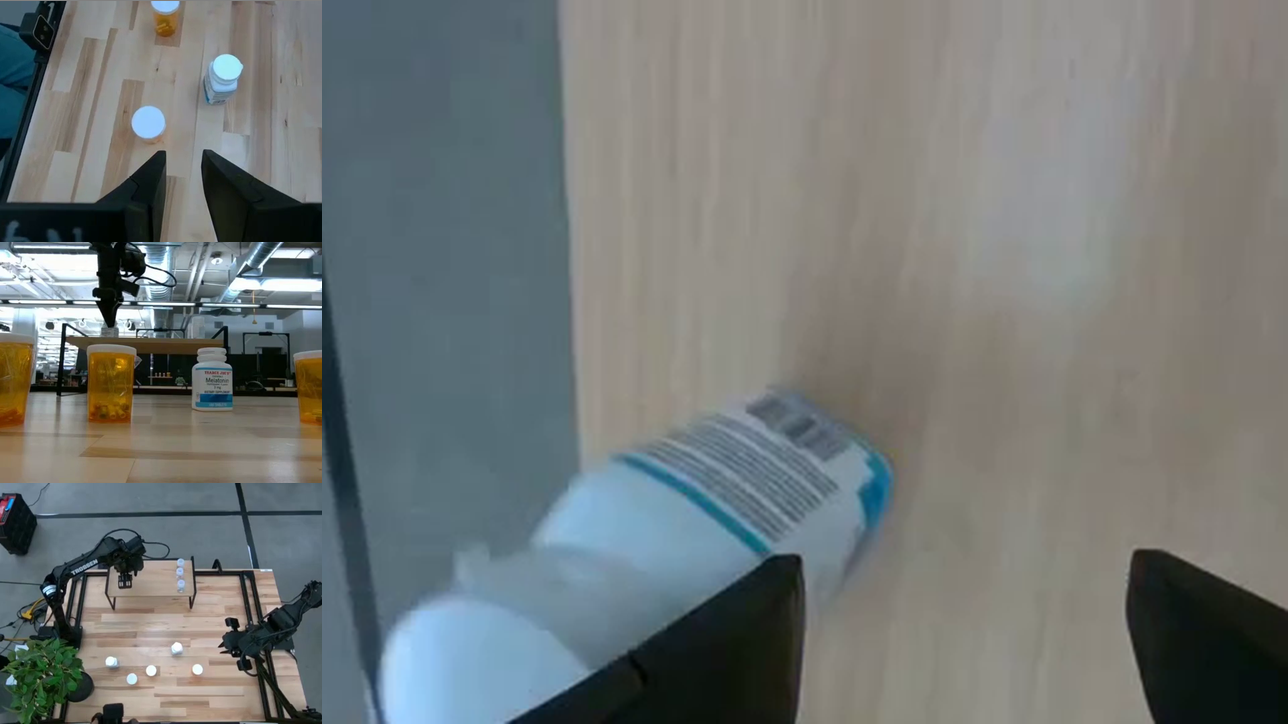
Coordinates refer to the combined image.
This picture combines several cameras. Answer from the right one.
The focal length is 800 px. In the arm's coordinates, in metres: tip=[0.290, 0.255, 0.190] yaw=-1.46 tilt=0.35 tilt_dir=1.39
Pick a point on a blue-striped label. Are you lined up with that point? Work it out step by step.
Blue-striped label: pixel (759, 476)
Spot straight below the gripper: (1031, 492)
Gap right in the picture ≈ -0.036 m
Gap up in the picture ≈ 0.010 m
Picture right, in the arm's axes = (cos(yaw), sin(yaw)) = (cos(-1.46), sin(-1.46)) = (0.111, -0.994)
Picture up, in the arm's axes = (-sin(yaw), cos(yaw)) = (0.994, 0.111)
Move = gap right × picture right + gap up × picture up = -0.036 × (0.111, -0.994) + 0.010 × (0.994, 0.111) = (0.006, 0.037) m
New position = tip + move = (0.290, 0.255) + (0.006, 0.037) = (0.296, 0.292) m
Length of the move = √(0.006² + 0.037²) = 0.037 m
Lined up (within 0.02 m)? 0.037 ≥ 0.02, so no
